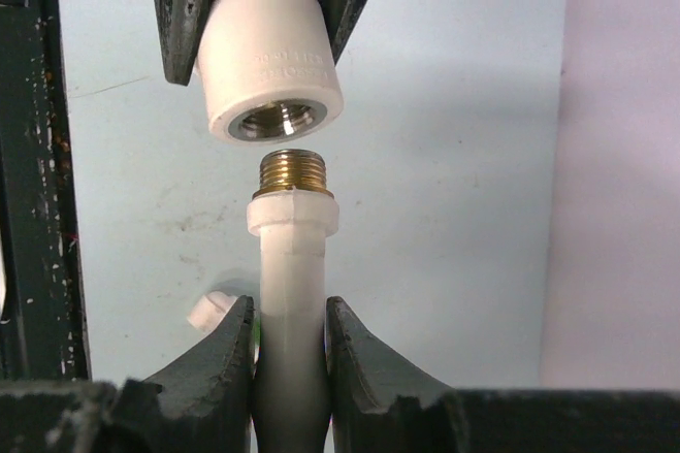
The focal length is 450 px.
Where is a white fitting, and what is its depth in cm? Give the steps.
Location: (266, 67)
Edges: (203, 80), (330, 54)
Span in pixels = √((330 - 203)² + (80 - 54)²) = 130 px
Physical span ≈ 3.4 cm
Distance = focal length × physical span / span in pixels = 450 × 3.4 / 130 = 11.8 cm
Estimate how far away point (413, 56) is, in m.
0.567
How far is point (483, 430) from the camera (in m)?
0.032
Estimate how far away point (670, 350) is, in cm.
60.8
